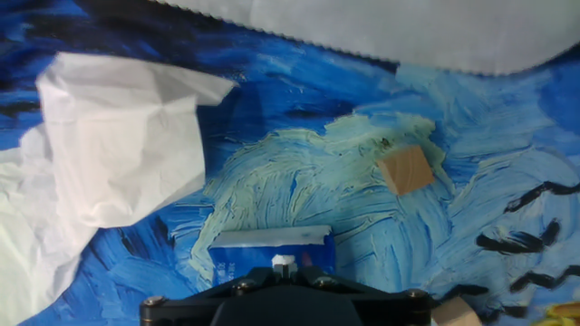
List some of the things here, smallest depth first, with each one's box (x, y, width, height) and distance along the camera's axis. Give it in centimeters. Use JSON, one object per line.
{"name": "crumpled white tissue", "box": [0, 53, 234, 272], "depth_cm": 25.9}
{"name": "blue tissue packet", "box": [208, 225, 127, 61], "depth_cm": 28.9}
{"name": "wooden block", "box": [377, 146, 57, 49], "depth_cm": 30.3}
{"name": "white paper sheet", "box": [157, 0, 423, 74], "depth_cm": 31.8}

